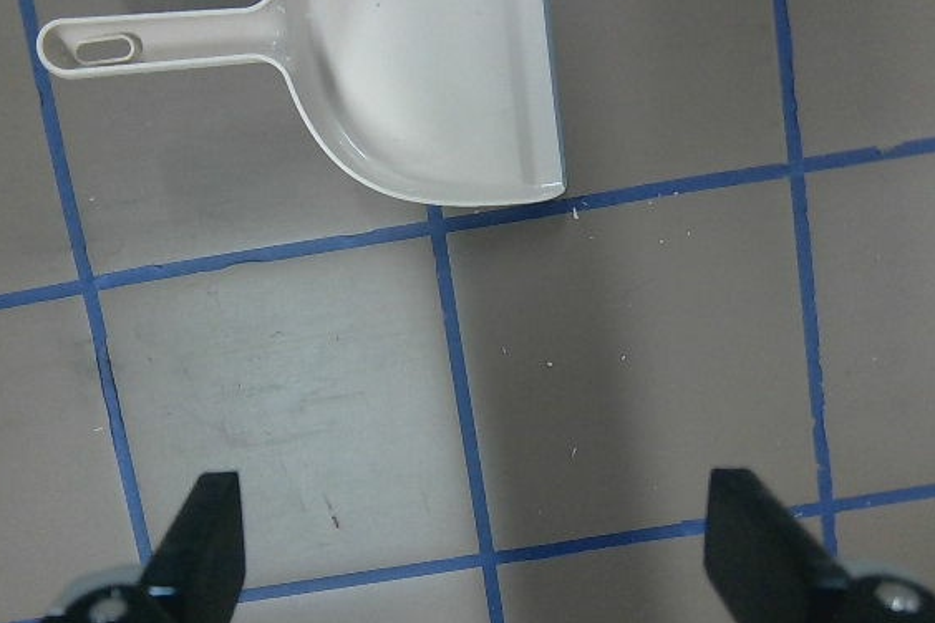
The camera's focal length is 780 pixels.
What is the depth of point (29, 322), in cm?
53.0
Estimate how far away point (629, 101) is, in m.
0.505
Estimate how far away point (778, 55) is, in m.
0.500
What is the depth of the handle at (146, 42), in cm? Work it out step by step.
Actual size ~ 13.3 cm
Edges: (37, 51), (283, 31)
Size in pixels = sqrt((283 - 37)**2 + (51 - 31)**2) = 247 px
Distance = focal length * actual size / size in pixels = 780 * 13.3 / 247 = 42.0 cm
